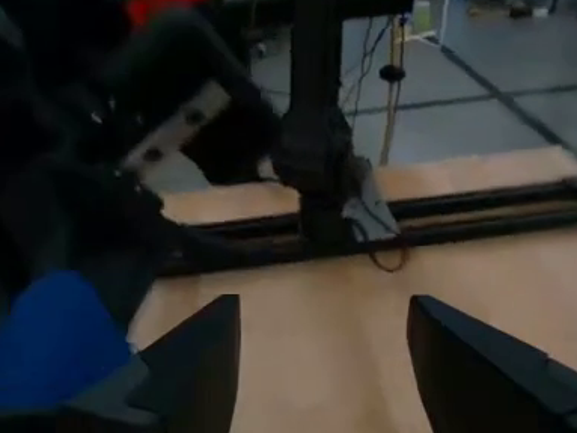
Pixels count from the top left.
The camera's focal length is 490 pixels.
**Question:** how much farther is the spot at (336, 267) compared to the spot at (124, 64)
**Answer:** 42.1 cm

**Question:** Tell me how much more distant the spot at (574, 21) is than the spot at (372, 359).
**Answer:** 331.8 cm

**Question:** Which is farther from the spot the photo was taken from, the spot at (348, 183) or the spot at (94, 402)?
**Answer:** the spot at (348, 183)

